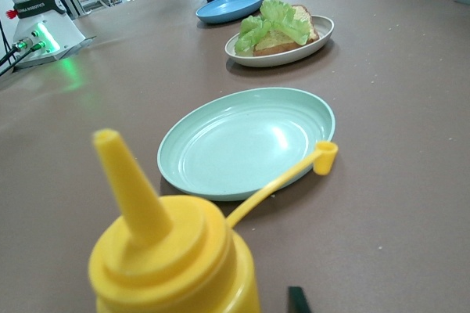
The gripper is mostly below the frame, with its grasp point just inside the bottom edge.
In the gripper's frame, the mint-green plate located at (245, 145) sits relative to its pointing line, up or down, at 9 centimeters up.
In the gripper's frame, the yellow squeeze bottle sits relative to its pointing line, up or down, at 5 centimeters up.
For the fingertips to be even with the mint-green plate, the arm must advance 20 centimeters.
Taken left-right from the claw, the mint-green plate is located 1 centimeter right.
